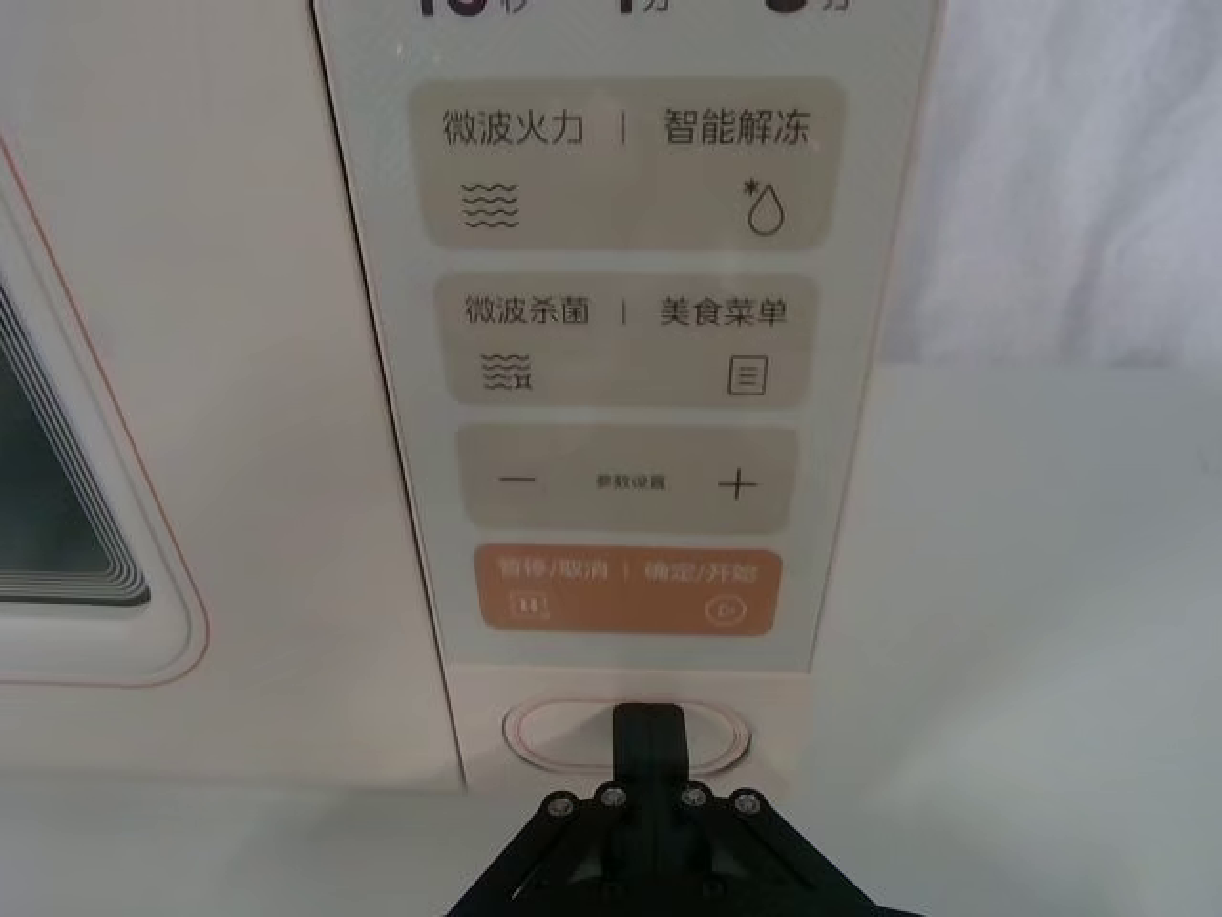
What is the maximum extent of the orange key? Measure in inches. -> ~2.3 inches
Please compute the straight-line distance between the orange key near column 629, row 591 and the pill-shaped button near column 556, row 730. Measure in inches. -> ~1.9 inches
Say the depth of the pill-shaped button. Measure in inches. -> ~6.8 inches
